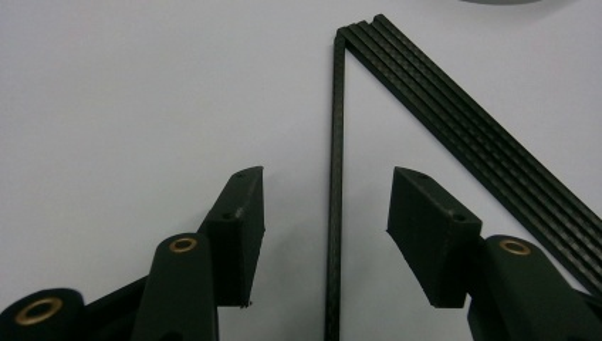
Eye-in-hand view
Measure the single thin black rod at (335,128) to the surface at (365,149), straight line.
1.7 centimetres

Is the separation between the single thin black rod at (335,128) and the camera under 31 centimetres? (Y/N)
Y

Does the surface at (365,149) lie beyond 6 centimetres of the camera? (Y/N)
Y

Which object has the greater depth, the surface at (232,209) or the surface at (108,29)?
The surface at (108,29)

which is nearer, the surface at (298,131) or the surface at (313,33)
The surface at (298,131)

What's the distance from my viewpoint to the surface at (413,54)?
16.7 centimetres

